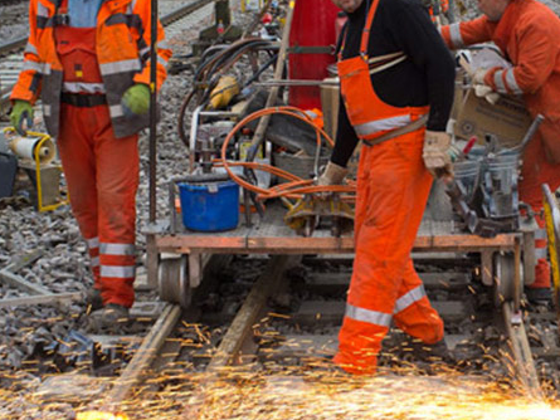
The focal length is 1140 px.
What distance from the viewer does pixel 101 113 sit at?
6083 mm

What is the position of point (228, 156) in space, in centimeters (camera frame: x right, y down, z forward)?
(-31, -32, 692)

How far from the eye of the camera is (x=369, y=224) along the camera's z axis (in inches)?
200

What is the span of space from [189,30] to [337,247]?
1361cm

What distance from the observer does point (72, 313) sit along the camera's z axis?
20.4ft

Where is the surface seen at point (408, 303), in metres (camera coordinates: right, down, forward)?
(0.60, 0.43, 5.29)

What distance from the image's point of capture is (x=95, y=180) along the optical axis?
20.9 ft

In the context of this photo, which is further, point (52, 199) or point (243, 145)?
point (52, 199)

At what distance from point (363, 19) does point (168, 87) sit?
9128 millimetres

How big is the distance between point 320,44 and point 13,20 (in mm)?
15507

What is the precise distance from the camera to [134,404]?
479cm

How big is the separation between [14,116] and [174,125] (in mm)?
5534

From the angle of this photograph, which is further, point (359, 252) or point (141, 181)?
point (141, 181)

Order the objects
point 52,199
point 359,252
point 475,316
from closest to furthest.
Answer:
point 359,252 < point 475,316 < point 52,199

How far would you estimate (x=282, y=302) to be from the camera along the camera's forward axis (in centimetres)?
636

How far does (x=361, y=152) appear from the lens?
5.22 m

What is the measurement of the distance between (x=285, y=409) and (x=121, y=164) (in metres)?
1.91

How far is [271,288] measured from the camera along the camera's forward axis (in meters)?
6.43

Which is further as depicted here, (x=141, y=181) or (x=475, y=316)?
(x=141, y=181)

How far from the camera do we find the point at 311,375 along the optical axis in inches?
203

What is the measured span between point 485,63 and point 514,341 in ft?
5.69

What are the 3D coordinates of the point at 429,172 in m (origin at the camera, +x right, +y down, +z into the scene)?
(0.67, -0.17, 5.10)

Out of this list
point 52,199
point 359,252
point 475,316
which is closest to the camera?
point 359,252
